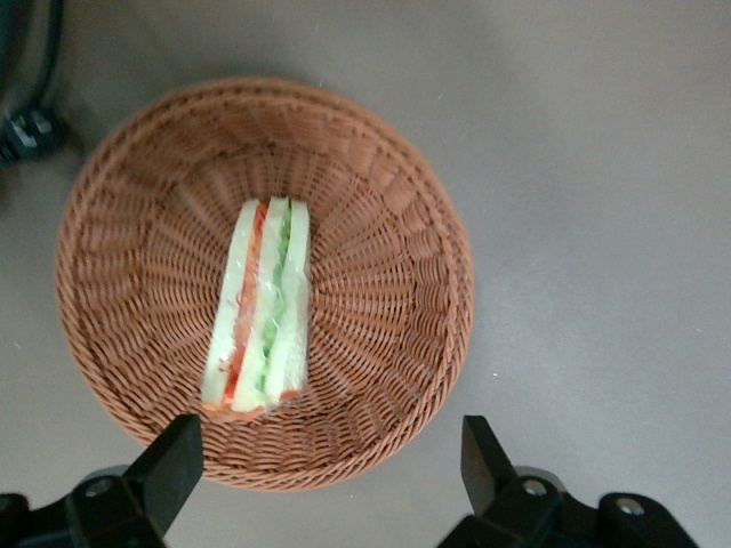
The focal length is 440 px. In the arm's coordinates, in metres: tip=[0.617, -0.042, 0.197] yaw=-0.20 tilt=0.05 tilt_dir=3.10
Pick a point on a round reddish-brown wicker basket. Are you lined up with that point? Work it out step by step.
Round reddish-brown wicker basket: at (400, 227)
Where the gripper would land: (363, 307)
Gap right in the picture ≈ 0.027 m
Gap up in the picture ≈ 0.061 m
Picture right, in the arm's axes = (cos(yaw), sin(yaw)) = (cos(-0.20), sin(-0.20)) = (0.980, -0.199)
Picture up, in the arm's axes = (-sin(yaw), cos(yaw)) = (0.199, 0.980)
Move = gap right * picture right + gap up * picture up = 0.027 * (0.980, -0.199) + 0.061 * (0.199, 0.980) = (0.039, 0.054) m
New position = tip + move = (0.617, -0.042) + (0.039, 0.054) = (0.656, 0.012) m
Distance to move = sqrt(0.039^2 + 0.054^2) = 0.067 m
Lined up (within 0.02 m)? 0.067 >= 0.02, so no
